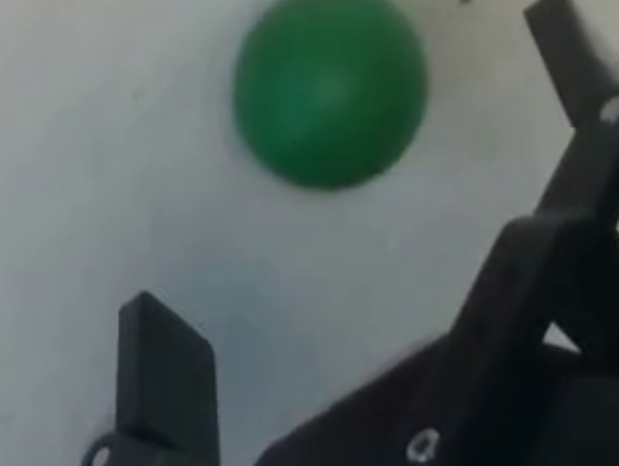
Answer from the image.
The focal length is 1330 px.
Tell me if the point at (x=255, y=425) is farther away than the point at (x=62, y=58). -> yes
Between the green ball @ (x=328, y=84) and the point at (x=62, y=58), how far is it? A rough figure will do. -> roughly 7 cm
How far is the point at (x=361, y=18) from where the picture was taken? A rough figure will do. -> roughly 28 cm
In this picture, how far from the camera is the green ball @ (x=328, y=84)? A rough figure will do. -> roughly 28 cm
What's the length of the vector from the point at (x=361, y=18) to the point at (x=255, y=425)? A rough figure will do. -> roughly 14 cm
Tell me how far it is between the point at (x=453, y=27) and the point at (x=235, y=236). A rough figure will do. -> roughly 7 cm
